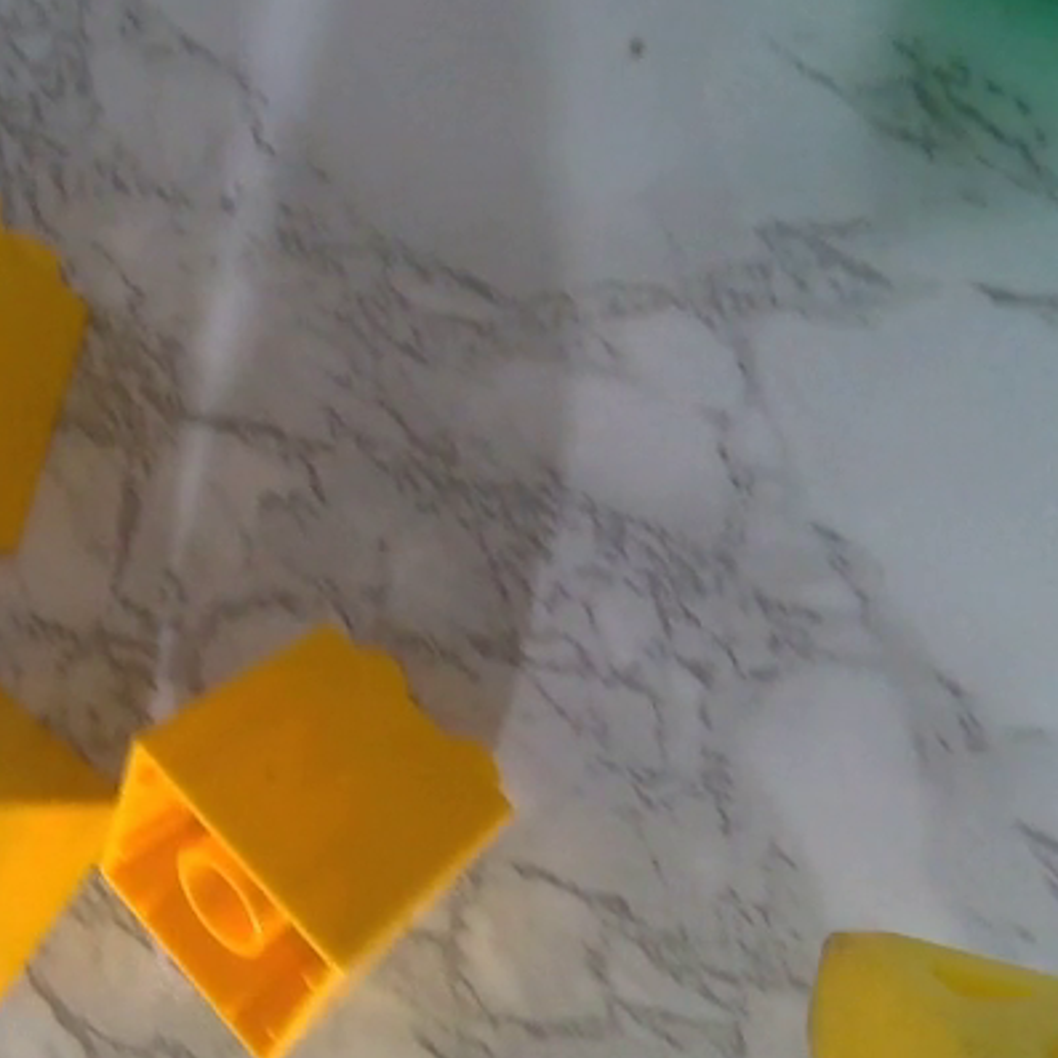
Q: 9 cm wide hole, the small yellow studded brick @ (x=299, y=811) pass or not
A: Yep
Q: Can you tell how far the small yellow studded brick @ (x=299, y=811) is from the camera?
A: Roughly 107 mm
